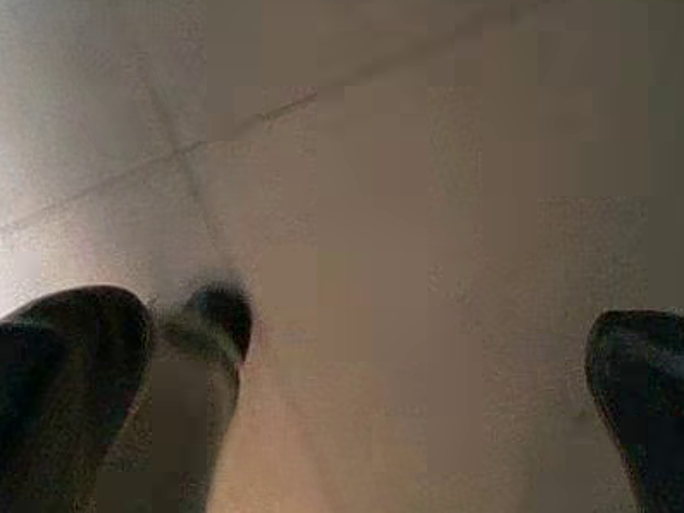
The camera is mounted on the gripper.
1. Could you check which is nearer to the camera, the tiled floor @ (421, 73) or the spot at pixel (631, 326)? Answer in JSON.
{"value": "spot at pixel (631, 326)"}
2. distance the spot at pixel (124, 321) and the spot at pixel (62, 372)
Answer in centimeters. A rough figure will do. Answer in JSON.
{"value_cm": 2}
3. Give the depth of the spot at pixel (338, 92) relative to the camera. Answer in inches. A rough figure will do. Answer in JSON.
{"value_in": 24}
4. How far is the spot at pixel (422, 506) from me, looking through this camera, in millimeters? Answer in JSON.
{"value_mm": 621}
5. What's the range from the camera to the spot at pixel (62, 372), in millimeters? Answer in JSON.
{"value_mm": 70}
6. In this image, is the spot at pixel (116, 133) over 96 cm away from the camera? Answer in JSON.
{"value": false}
